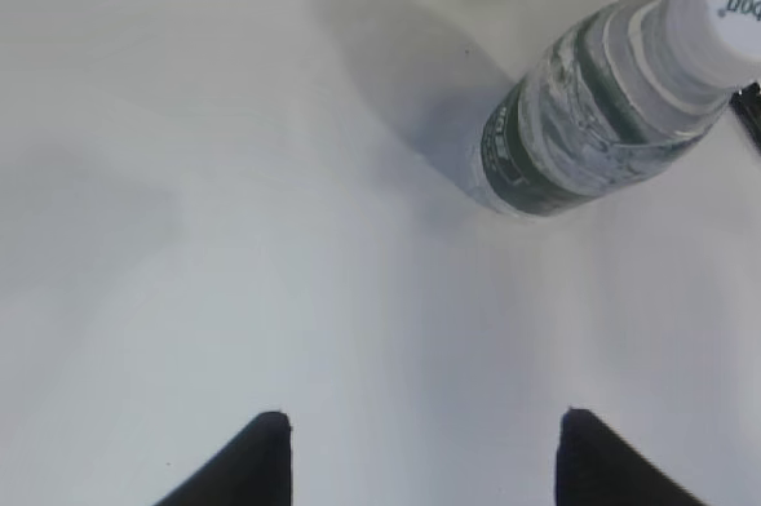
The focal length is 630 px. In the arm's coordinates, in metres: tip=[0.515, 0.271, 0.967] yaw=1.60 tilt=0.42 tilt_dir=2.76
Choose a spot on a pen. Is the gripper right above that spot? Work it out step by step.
Pen: pixel (751, 103)
Going straight down, the gripper lands at: (351, 362)
Error right in the picture ≈ 0.208 m
Error up in the picture ≈ 0.135 m
Picture right, in the arm's axes = (cos(yaw), sin(yaw)) = (cos(1.60), sin(1.60)) = (-0.029, 1.000)
Picture up, in the arm's axes = (-sin(yaw), cos(yaw)) = (-1.000, -0.029)
Move = error right × picture right + error up × picture up = 0.208 × (-0.029, 1.000) + 0.135 × (-1.000, -0.029) = (-0.141, 0.204) m
New position = tip + move = (0.515, 0.271) + (-0.141, 0.204) = (0.374, 0.475) m
Length of the move = √((-0.141)² + 0.204²) = 0.248 m
Lined up (within 0.02 m)? 0.248 ≥ 0.02, so no
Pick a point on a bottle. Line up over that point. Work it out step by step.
Bottle: pixel (641, 78)
Going straight down, the gripper lands at: (351, 362)
Error right in the picture ≈ 0.068 m
Error up in the picture ≈ 0.092 m
Picture right, in the arm's axes = (cos(yaw), sin(yaw)) = (cos(1.60), sin(1.60)) = (-0.029, 1.000)
Picture up, in the arm's axes = (-sin(yaw), cos(yaw)) = (-1.000, -0.029)
Move = error right × picture right + error up × picture up = 0.068 × (-0.029, 1.000) + 0.092 × (-1.000, -0.029) = (-0.094, 0.065) m
New position = tip + move = (0.515, 0.271) + (-0.094, 0.065) = (0.421, 0.336) m
Length of the move = √((-0.094)² + 0.065²) = 0.114 m
Lined up before the move (within 0.02 m)? 0.114 ≥ 0.02, so no
